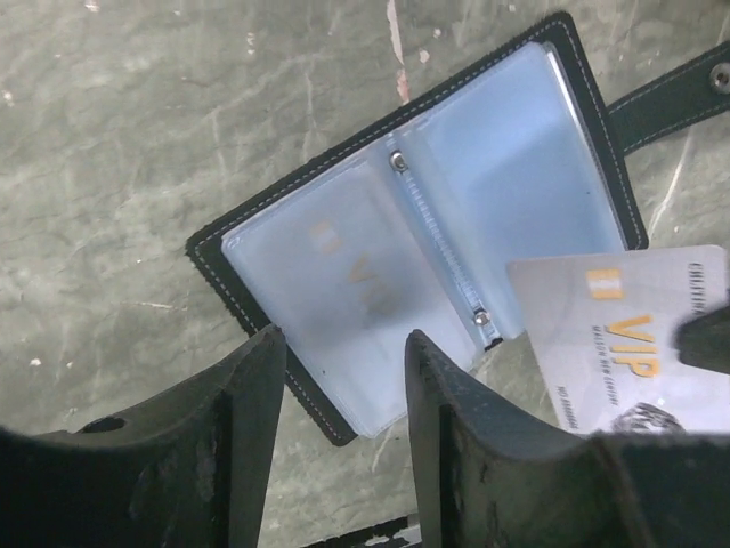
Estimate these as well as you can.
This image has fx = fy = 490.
Where along the depth axis is the spot at pixel (275,266), counting from the camera (cm)? Digits only.
17.4
Guess how far the spot at pixel (47,272) is from the lens. Give it in cm. Digits only.
16.7
Please report the distance between the lens and the spot at pixel (527,111). Give it in cm. Digits only.
17.4
